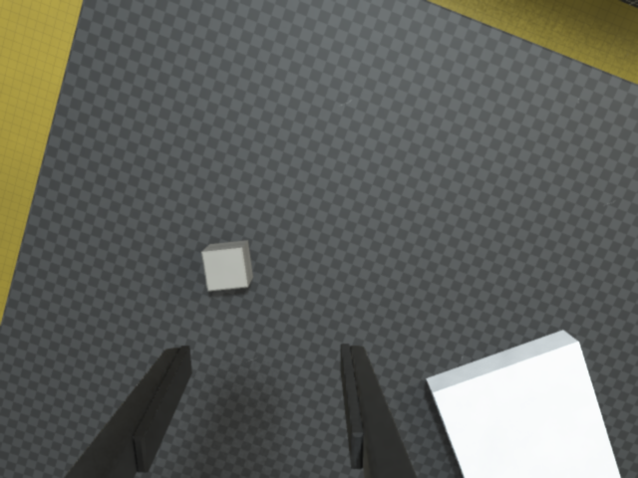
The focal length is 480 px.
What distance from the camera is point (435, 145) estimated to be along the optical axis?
1.217 feet

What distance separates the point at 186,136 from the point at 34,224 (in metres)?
0.142

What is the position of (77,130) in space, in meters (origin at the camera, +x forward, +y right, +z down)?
(0.369, -0.185, -0.083)

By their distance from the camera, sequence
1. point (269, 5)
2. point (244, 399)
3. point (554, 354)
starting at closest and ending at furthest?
point (269, 5) → point (554, 354) → point (244, 399)

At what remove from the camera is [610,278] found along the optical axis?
0.391m

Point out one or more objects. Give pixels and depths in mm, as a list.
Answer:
- box (525,413): 385 mm
- block (227,265): 358 mm

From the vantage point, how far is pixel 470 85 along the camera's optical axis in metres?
0.363

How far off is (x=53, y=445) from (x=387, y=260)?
13.02 inches

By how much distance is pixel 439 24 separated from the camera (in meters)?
0.354

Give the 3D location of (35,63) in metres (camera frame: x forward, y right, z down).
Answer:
(0.976, -0.573, -0.355)

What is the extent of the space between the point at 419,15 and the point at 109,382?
15.13 inches

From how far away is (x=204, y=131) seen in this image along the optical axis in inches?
14.54

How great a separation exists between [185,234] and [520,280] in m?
0.272

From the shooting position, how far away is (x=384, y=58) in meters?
0.359

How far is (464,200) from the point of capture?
379mm

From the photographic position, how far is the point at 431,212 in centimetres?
38.1

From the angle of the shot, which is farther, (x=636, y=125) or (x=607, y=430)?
(x=607, y=430)
